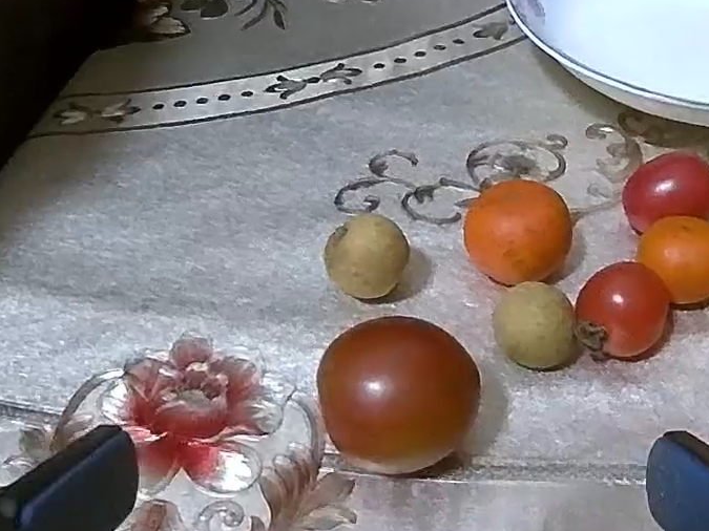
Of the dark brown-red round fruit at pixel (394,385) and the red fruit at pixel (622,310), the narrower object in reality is the red fruit.
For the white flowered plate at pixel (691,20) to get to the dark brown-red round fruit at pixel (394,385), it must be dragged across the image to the left.
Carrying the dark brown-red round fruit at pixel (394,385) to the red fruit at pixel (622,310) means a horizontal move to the right in the frame.
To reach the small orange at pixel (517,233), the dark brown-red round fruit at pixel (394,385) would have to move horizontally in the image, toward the right.
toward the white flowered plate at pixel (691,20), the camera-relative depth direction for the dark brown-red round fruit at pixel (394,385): farther
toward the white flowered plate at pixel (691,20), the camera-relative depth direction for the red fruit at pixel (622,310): farther
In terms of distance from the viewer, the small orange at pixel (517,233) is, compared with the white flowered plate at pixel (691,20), closer.
